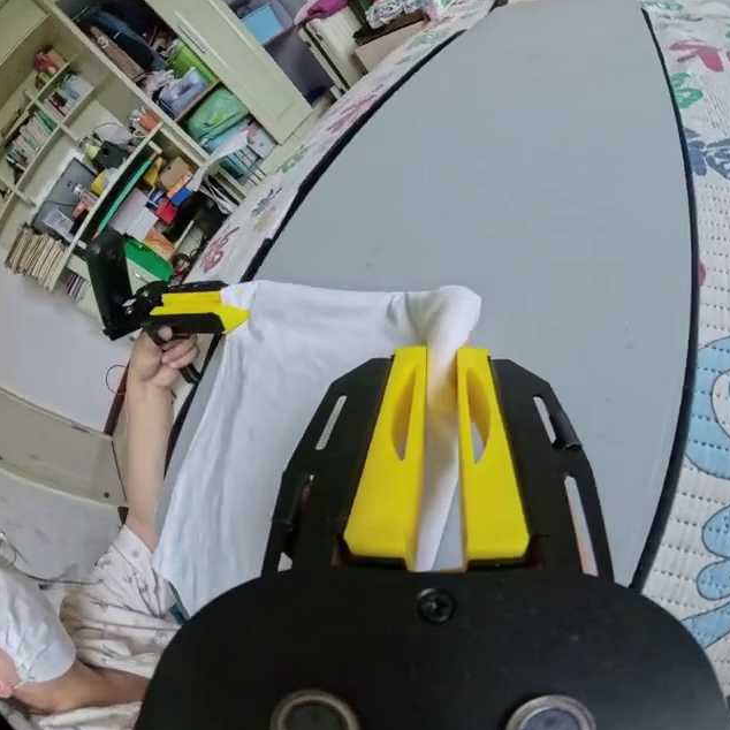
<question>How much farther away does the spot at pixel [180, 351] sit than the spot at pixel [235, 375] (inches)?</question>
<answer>2.6 inches</answer>
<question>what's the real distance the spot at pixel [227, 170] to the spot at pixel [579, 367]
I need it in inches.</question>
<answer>122.9 inches</answer>
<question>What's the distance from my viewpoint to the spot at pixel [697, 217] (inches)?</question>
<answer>6.4 inches</answer>
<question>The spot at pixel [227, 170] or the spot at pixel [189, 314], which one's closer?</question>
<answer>the spot at pixel [189, 314]</answer>
